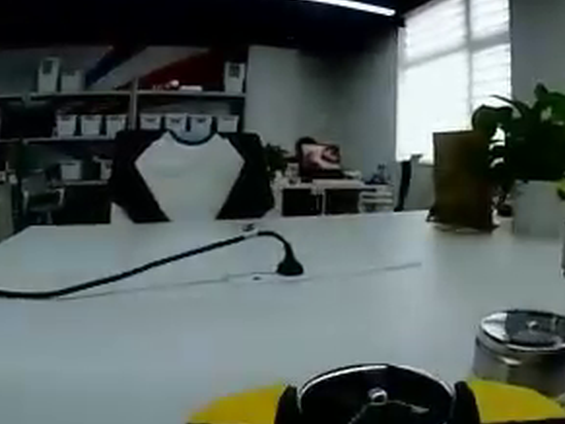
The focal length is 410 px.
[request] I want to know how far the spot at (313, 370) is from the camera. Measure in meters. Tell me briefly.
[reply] Close to 0.284 m.
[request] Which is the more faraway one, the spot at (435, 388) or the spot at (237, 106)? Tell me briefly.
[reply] Looks like the spot at (237, 106).
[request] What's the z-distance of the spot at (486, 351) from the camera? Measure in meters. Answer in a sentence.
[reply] It's about 0.131 m away.
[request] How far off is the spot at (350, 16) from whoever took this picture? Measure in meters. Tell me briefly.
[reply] 4.691 m or so.
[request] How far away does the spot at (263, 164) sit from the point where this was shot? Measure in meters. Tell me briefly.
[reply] 1.193 m or so.
